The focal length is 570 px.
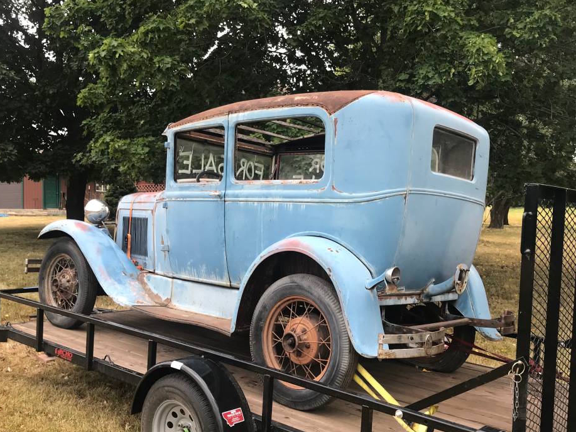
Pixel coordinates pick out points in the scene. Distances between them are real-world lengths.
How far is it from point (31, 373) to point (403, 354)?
377 cm

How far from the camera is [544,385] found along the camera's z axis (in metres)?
2.60

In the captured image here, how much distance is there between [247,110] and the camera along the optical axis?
4062 millimetres

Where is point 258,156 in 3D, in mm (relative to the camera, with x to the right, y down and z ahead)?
(-248, -498, 4832)

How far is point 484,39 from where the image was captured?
23.6 feet

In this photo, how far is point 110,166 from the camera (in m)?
9.95

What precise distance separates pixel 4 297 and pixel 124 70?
426cm

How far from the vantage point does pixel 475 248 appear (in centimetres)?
408

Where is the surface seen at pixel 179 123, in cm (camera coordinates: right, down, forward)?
(-89, -76, 473)

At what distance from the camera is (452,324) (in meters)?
3.59

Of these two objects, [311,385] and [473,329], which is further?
[473,329]

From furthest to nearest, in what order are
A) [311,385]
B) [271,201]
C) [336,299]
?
[271,201], [336,299], [311,385]

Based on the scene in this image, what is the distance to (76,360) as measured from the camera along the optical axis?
4.13 m

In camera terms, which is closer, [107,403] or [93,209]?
[107,403]

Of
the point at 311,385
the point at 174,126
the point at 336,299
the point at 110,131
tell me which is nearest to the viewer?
the point at 311,385

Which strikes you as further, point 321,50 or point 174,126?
point 321,50

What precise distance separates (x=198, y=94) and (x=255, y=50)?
128 cm

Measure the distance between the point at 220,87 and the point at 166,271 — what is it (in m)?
5.33

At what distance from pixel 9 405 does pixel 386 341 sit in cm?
311

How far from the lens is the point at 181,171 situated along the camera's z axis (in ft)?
15.6

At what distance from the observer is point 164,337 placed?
342cm

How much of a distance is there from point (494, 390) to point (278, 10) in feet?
22.6

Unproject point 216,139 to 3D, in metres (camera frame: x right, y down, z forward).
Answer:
(-0.58, -0.62, 4.67)
